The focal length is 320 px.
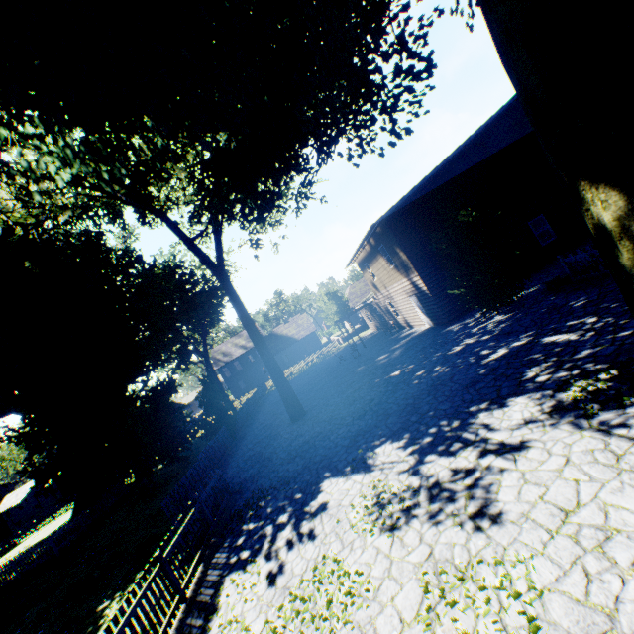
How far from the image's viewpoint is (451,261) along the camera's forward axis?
45.1ft

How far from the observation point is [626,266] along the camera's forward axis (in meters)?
2.36

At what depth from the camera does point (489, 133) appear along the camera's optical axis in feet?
60.3

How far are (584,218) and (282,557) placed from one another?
7.60m

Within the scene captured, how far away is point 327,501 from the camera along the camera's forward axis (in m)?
7.61

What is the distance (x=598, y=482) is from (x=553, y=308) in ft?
28.0

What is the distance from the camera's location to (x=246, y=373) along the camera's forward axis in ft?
204

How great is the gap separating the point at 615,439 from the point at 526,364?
3.92 metres

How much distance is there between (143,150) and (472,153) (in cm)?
1734

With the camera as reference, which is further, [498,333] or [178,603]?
[498,333]

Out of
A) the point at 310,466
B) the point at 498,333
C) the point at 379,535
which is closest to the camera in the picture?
the point at 379,535

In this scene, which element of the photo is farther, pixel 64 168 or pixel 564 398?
pixel 64 168

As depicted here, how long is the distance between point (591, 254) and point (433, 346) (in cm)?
689

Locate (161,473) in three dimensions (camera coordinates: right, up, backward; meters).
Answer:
(-13.97, -14.06, -28.56)

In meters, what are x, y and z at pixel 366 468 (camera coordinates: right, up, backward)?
(1.25, -3.85, -8.07)

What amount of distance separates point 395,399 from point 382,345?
12583 mm

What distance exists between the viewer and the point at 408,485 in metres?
6.42

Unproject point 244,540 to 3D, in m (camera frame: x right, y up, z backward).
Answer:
(-1.87, -5.74, -8.15)

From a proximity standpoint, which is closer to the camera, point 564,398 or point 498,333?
point 564,398

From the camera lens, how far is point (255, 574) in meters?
6.57

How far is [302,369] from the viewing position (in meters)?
42.0

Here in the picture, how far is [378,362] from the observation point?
19062 mm

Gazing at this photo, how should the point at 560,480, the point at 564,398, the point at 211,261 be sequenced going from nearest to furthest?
the point at 560,480 < the point at 564,398 < the point at 211,261
